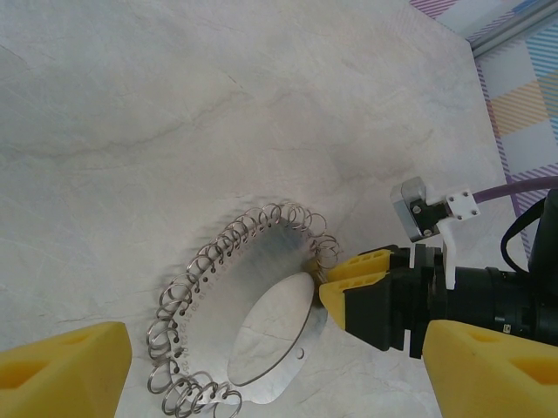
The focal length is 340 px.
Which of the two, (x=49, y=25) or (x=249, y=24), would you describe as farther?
(x=249, y=24)

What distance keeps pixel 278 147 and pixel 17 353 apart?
11.20 inches

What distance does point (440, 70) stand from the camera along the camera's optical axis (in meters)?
0.60

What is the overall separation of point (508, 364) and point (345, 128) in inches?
14.20

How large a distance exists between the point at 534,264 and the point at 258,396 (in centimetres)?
21.7

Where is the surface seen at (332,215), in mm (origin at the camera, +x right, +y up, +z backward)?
(61, -6, -356)

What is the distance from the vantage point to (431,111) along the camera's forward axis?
21.28 inches

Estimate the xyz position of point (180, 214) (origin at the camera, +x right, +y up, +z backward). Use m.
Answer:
(-0.071, -0.003, -0.262)

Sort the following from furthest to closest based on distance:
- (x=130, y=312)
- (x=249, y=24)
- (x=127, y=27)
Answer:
(x=249, y=24) → (x=127, y=27) → (x=130, y=312)

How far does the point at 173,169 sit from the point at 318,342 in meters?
0.20

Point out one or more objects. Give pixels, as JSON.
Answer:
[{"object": "purple cable", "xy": [514, 185]}, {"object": "keyring", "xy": [218, 296]}]

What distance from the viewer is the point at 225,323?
0.856 ft

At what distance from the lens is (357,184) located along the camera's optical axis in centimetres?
39.1

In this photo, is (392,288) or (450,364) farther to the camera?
(392,288)

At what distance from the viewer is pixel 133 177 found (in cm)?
24.8

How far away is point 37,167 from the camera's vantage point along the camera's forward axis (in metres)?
0.21

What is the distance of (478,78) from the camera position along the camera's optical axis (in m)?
0.70

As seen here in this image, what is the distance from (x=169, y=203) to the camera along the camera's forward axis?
0.847 ft
